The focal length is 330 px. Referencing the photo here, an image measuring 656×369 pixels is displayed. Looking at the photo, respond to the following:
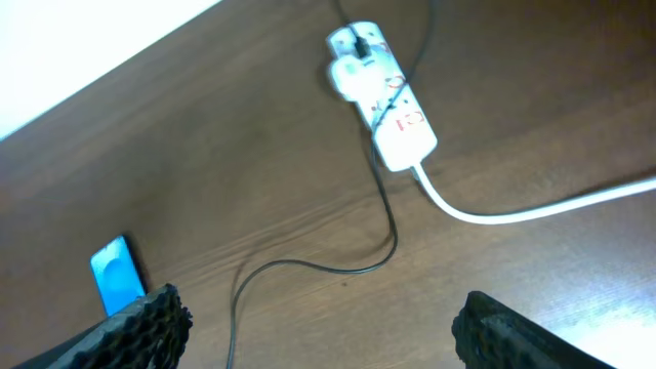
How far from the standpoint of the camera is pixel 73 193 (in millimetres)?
561

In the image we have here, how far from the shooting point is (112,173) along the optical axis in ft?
1.79

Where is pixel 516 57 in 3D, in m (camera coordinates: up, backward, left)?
(0.155, -0.407, -0.236)

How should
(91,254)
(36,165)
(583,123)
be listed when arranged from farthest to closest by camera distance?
(36,165) > (91,254) > (583,123)

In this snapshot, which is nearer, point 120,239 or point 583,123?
point 583,123

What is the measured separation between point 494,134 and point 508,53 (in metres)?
0.11

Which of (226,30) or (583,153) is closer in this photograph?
(583,153)

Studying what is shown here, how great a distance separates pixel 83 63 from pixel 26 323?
437 millimetres

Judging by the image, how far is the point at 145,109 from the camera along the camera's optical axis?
0.56 meters

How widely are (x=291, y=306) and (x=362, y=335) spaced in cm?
9.4

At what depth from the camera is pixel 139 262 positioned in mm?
495

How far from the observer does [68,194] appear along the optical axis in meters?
0.56

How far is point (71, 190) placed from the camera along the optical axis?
22.21 inches

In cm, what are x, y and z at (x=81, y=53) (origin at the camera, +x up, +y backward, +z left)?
(21.5, -54.7, 40.5)

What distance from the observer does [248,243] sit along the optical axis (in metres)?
0.45

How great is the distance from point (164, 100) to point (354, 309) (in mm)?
441

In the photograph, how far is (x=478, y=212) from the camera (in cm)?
38.4

